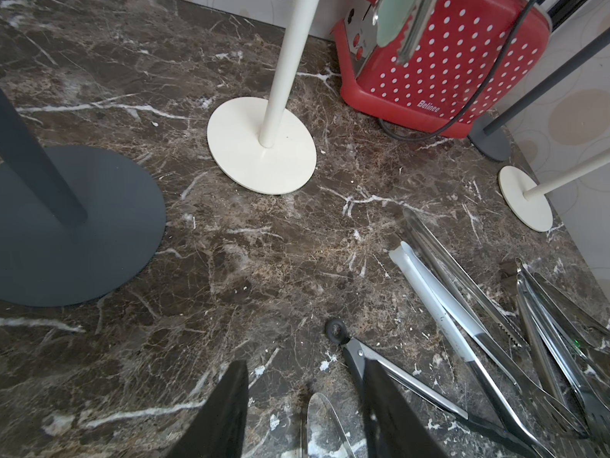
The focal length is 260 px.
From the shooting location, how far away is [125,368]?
195mm

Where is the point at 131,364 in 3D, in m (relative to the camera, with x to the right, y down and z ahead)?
(-0.134, 0.098, 0.198)

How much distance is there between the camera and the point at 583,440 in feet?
1.103

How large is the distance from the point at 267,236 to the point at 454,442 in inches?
11.15

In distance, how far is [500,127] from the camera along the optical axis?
1.954 feet

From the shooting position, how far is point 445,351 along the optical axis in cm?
31.1

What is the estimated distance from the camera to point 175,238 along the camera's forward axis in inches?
9.69

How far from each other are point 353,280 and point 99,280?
24.1 centimetres

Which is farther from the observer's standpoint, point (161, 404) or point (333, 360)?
point (333, 360)

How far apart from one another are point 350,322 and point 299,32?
26.1 cm

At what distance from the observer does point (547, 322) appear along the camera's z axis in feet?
1.217

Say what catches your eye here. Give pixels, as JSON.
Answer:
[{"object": "black cord", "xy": [410, 137]}]

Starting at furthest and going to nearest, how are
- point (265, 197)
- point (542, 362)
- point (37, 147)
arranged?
point (542, 362), point (265, 197), point (37, 147)

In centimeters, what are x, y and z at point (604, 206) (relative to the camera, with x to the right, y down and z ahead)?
(62.1, -4.4, 53.4)

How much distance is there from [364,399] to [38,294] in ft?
0.789

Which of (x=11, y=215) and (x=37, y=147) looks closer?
(x=37, y=147)

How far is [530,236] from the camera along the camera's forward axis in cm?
47.4

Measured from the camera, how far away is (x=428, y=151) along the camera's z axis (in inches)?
18.01
